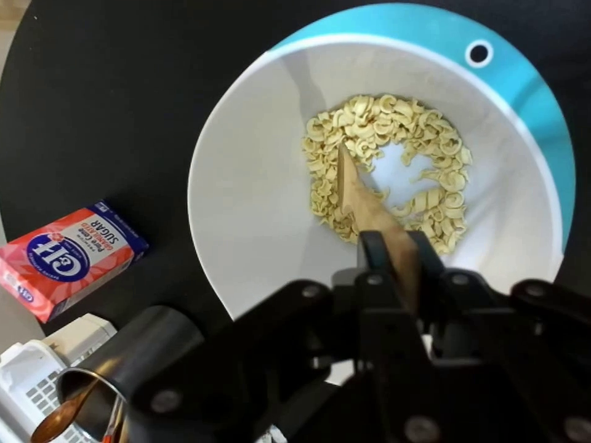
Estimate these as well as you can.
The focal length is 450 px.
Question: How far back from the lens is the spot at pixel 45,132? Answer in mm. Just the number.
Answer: 672

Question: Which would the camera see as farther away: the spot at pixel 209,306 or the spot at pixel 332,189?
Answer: spot at pixel 209,306

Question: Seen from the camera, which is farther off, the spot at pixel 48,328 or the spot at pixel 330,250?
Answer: spot at pixel 48,328

